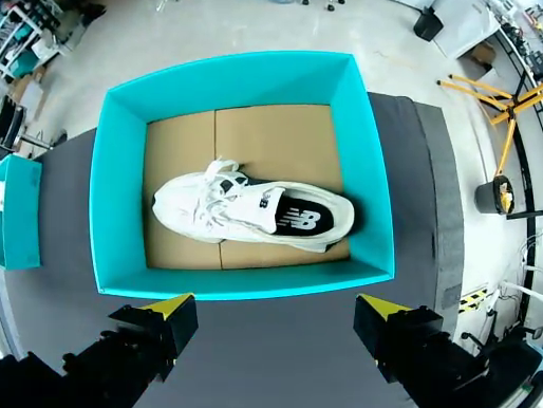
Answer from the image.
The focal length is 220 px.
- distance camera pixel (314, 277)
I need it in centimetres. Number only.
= 25.1
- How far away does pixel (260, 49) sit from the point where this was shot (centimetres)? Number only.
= 125.5
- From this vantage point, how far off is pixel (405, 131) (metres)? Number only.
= 0.376
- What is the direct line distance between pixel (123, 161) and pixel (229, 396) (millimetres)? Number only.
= 487
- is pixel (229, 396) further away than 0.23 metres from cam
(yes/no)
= yes
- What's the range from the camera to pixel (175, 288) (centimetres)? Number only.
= 23.2
